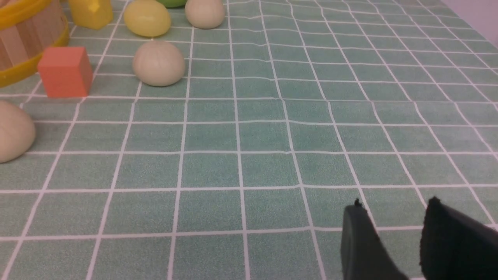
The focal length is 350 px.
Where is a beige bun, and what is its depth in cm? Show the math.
Position in the image: (12, 130)
Edge pixels: (18, 106), (18, 157)
Apparent span = 157 - 106 = 51 px
Real span ≈ 3.9 cm
Depth = focal length × real span / apparent span = 350 × 3.9 / 51 = 26.8 cm
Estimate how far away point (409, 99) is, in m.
0.40
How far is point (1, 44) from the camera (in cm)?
32.1
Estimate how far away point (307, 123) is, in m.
0.34
